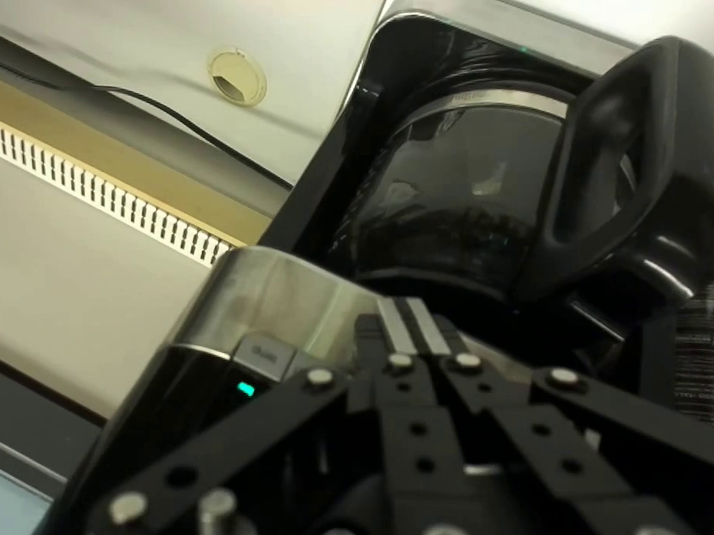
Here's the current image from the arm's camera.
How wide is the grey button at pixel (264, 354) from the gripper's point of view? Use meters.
0.016 meters
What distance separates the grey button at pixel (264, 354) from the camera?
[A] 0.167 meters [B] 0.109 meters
A
